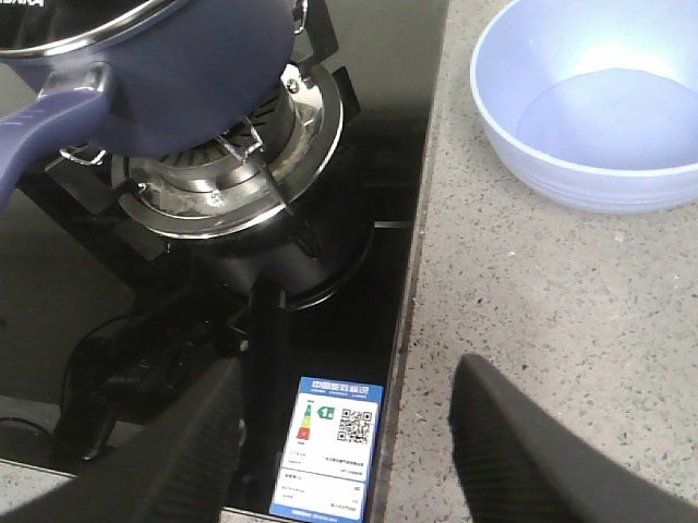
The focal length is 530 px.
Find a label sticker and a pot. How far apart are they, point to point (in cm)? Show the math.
Label sticker: at (323, 478), depth ≈ 25.9 cm
Pot: at (134, 78), depth ≈ 26.6 cm
Offset in the image plane ≈ 21.6 cm
Depth offset = 26.6 - 25.9 = 0.7 cm
Total distance = √(offset in the image plane² + depth offset²) = √(21.6² + 0.7²) = 21.6 cm
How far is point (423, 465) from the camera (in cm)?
25.7
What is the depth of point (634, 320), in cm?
26.7
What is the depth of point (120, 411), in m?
0.308
